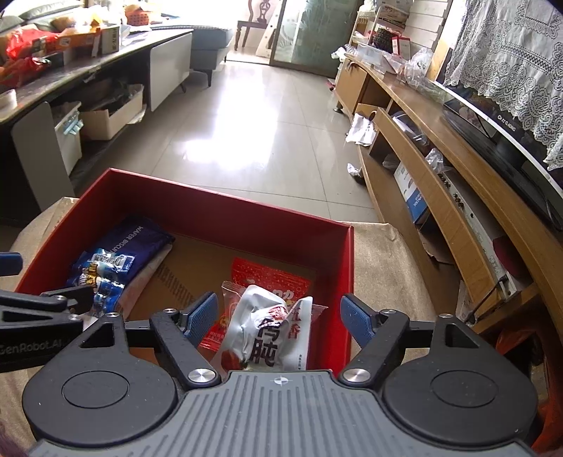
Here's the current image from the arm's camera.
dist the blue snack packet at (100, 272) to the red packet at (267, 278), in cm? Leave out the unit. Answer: 16.0
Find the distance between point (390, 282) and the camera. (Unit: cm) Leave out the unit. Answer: 30.0
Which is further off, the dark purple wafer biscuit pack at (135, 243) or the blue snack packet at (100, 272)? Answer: dark purple wafer biscuit pack
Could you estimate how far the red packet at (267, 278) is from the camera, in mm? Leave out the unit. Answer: 253
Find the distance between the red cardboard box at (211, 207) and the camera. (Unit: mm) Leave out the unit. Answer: 260
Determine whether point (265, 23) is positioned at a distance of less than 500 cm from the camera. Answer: yes
